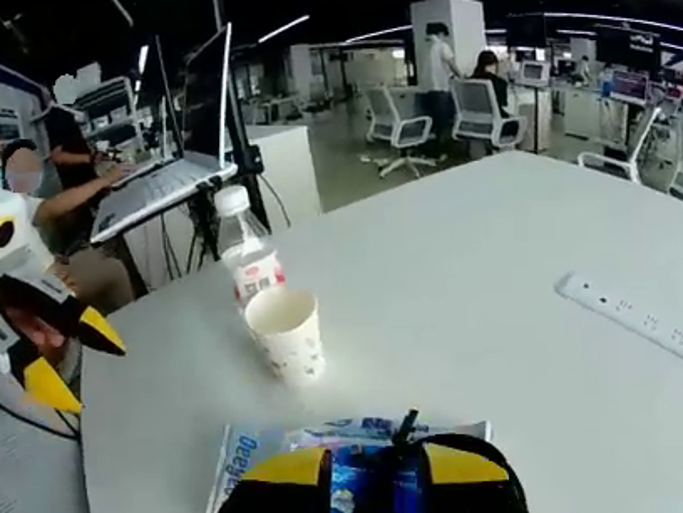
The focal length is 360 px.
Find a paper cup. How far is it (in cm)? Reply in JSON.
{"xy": [278, 316], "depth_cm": 31.9}
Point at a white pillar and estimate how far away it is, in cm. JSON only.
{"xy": [461, 14], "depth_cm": 369.6}
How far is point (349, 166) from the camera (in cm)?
356.3
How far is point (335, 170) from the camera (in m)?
3.49
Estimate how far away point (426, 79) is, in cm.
308.9
